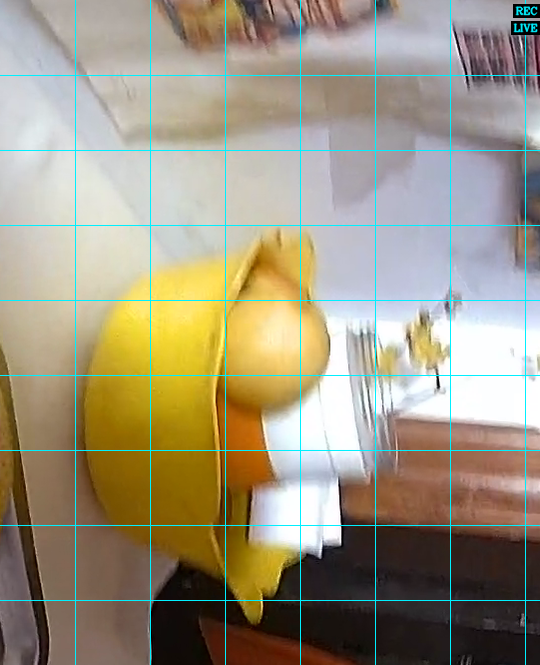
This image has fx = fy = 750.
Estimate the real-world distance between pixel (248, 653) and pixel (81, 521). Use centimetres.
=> 52.0
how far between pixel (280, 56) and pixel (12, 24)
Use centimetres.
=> 12.4
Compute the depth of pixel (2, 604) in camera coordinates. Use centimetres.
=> 31.9
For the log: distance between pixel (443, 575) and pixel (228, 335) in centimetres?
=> 42.2
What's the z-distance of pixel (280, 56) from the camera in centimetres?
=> 32.0
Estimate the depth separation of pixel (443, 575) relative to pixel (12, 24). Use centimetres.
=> 33.5
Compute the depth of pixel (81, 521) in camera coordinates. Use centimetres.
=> 39.6
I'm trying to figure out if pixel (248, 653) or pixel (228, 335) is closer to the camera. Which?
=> pixel (228, 335)
